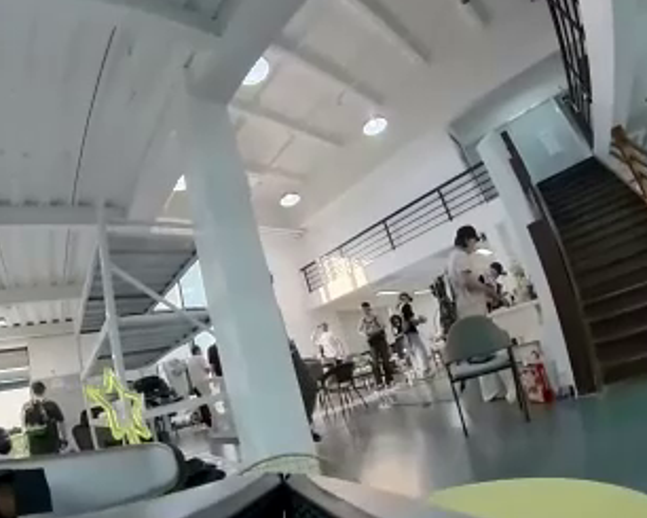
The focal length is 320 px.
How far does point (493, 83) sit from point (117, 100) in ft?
21.445

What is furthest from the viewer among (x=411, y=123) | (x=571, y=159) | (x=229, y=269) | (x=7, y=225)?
(x=411, y=123)

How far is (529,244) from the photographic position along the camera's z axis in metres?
2.246

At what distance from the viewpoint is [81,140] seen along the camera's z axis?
1824mm

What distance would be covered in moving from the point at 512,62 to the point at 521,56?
0.203 meters

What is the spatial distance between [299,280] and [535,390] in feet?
20.977

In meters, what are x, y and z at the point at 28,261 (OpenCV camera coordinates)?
(-3.180, -0.114, 2.691)

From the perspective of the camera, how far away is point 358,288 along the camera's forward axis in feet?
23.265

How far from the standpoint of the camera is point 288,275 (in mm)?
7899

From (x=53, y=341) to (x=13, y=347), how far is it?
2.497 ft

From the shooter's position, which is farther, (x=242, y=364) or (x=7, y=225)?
(x=7, y=225)

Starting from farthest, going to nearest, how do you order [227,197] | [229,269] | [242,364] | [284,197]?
[284,197] > [227,197] > [229,269] > [242,364]

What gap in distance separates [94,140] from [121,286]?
1055mm

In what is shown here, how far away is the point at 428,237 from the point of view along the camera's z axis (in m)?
6.540

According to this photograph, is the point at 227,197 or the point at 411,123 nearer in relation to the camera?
the point at 227,197

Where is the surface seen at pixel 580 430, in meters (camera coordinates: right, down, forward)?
(1.444, 0.861, 1.362)

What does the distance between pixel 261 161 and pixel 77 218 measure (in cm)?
574.3

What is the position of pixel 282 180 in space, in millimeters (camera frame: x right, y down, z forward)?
(-1043, -2044, 8313)

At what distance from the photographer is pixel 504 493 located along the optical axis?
1.516 ft

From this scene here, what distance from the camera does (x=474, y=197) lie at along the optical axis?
6142mm

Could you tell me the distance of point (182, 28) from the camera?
52.78 inches

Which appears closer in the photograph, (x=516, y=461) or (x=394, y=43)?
(x=516, y=461)

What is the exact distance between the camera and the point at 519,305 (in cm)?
234.7
